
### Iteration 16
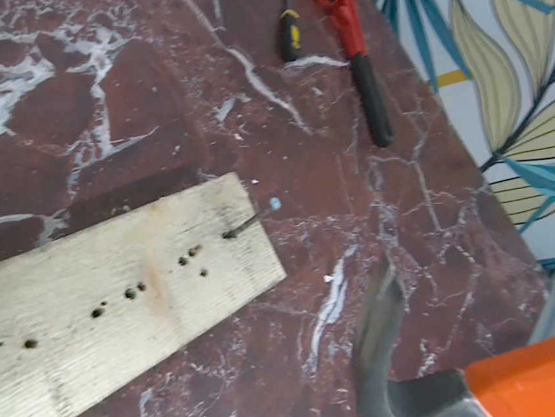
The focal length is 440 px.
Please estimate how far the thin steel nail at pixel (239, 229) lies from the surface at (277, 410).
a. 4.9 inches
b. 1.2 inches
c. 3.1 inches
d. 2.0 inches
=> a
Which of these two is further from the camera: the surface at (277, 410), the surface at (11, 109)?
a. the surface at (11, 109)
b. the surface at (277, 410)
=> b

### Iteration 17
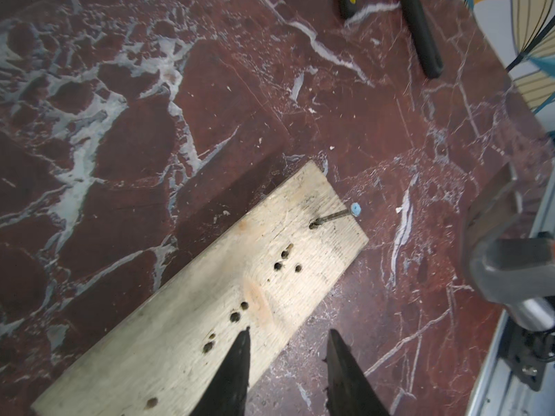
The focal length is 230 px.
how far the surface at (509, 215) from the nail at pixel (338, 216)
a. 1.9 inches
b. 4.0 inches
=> b
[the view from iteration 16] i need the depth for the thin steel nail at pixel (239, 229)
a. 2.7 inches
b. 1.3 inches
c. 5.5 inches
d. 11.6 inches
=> d
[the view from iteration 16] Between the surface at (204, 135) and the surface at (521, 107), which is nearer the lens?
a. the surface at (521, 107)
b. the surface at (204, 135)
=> b
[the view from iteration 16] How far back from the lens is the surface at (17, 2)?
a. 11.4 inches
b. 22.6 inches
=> a
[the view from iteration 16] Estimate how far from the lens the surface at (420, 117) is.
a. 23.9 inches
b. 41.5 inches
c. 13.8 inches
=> a
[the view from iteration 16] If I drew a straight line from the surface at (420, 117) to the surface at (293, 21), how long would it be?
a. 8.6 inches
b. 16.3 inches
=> a
